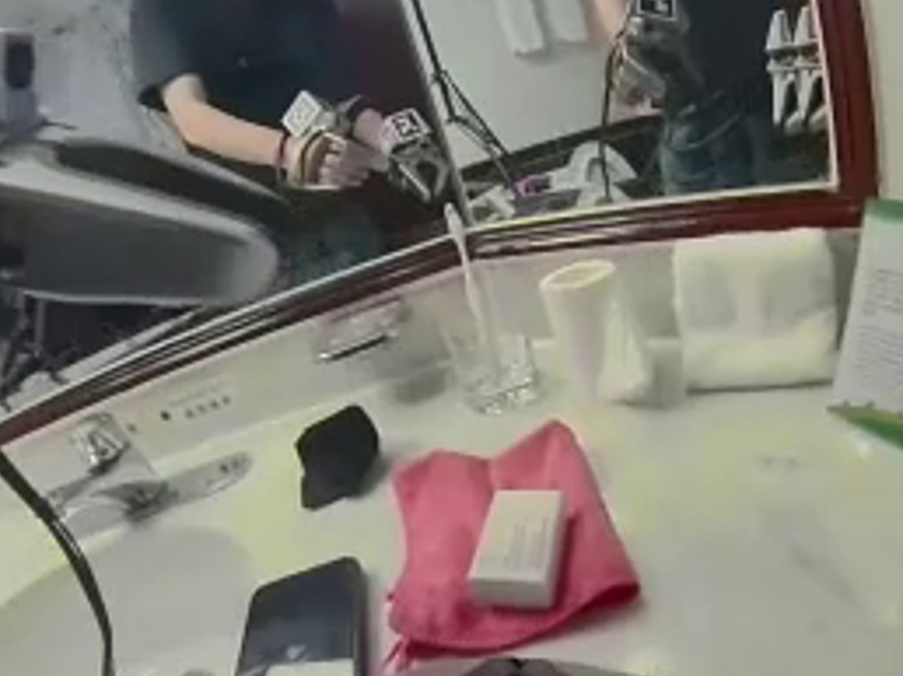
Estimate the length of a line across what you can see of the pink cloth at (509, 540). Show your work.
Physical size ≈ 12.9 cm
Opposite edges: (399, 570), (609, 514)
Size in the image = √((609 - 399)² + (570 - 514)²) = 217 px
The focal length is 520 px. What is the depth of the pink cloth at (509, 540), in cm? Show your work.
Depth = focal length · physical size / size in the image = 520 · 12.9 / 217 = 30.9 cm
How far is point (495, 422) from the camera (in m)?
0.463
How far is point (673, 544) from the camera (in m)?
0.289
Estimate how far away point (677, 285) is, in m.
0.422
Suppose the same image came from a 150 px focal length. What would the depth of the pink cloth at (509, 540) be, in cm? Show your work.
Depth = focal length · physical size / size in the image = 150 · 12.9 / 217 = 8.9 cm
